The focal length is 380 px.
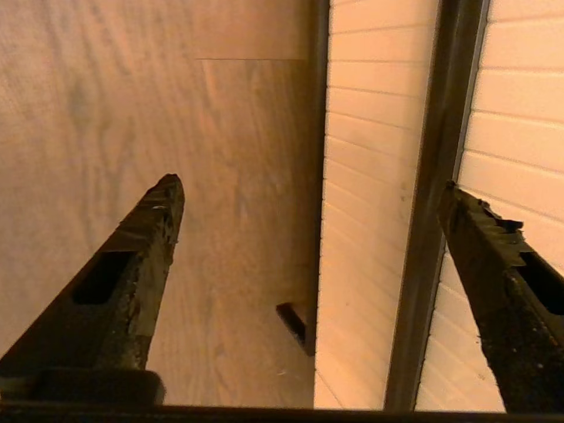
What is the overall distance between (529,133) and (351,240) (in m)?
0.18

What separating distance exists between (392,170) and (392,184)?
1.0cm

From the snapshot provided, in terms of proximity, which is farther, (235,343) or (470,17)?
(235,343)

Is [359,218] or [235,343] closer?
[359,218]

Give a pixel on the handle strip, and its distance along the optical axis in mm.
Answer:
(437, 175), 222 mm

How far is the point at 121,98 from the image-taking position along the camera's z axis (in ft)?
1.25

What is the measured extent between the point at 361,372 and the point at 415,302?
13.6 centimetres

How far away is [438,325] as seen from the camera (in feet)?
0.83

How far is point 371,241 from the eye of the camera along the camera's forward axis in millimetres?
312

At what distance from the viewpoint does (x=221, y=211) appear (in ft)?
1.54

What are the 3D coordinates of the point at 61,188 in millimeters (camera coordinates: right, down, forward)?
(-226, -23, 385)

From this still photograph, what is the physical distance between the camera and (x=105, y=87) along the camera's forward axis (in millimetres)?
373

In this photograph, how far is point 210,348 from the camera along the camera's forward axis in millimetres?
532

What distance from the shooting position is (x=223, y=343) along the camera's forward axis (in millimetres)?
539

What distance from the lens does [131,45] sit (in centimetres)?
37.1

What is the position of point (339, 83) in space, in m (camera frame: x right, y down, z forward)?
(0.049, -0.108, 0.321)

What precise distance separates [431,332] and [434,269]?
0.05 metres

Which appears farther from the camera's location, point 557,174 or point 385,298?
point 385,298
